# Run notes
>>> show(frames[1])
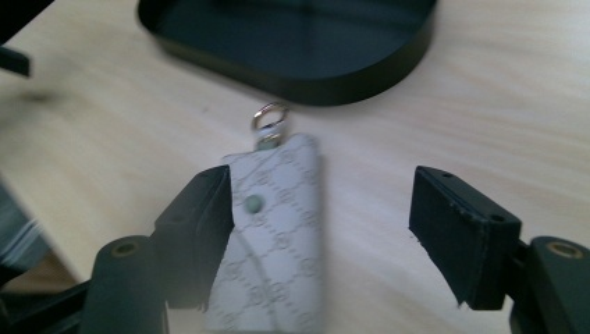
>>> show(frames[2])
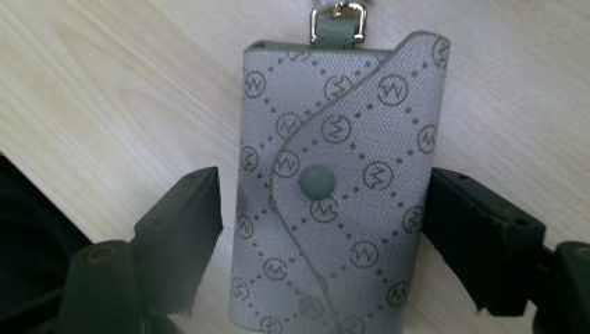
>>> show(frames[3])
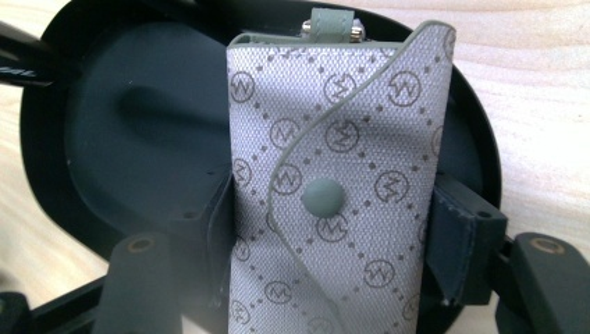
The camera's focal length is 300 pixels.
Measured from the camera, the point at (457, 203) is 0.072 m away.
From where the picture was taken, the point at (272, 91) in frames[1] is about 0.225 m away.
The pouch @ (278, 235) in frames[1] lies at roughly 0.153 m from the camera.
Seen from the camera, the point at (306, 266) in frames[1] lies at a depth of 0.146 m.
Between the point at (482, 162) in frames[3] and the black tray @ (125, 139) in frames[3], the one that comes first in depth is the point at (482, 162) in frames[3].
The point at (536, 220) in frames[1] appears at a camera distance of 0.150 m.
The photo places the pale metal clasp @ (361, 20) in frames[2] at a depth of 0.099 m.
